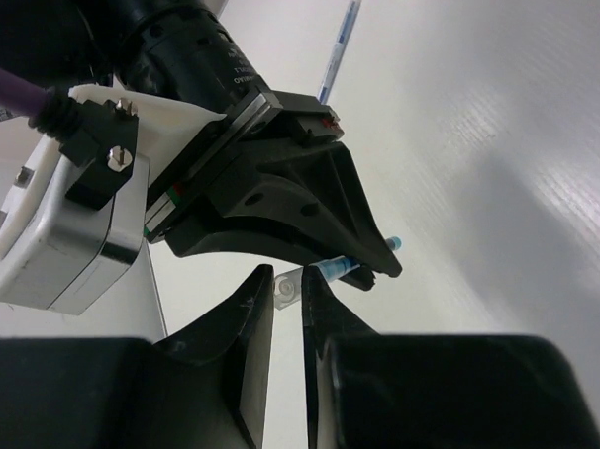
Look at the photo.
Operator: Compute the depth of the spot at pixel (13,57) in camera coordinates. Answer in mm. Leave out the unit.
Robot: 139
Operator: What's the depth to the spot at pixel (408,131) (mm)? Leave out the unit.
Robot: 350
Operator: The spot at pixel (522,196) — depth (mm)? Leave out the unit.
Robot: 275
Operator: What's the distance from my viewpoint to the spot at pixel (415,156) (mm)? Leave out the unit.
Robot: 342
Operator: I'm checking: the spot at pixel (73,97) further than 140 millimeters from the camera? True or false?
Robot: False.
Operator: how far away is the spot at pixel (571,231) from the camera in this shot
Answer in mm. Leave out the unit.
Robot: 251
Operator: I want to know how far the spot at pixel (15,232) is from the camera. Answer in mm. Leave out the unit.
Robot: 97
